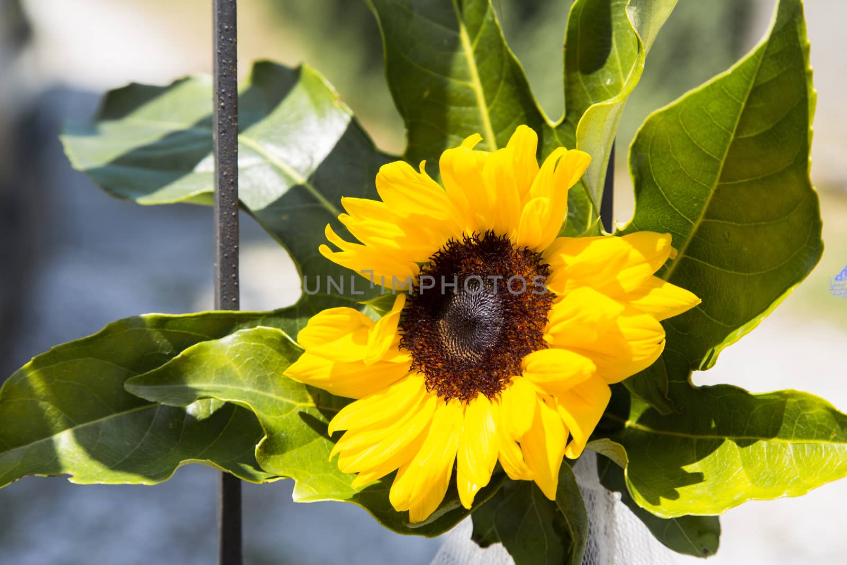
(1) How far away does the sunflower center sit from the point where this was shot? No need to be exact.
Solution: I'd estimate 13 inches.
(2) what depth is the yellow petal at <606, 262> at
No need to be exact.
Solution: The depth is 12 inches.
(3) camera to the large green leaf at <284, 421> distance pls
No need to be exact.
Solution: Around 13 inches.
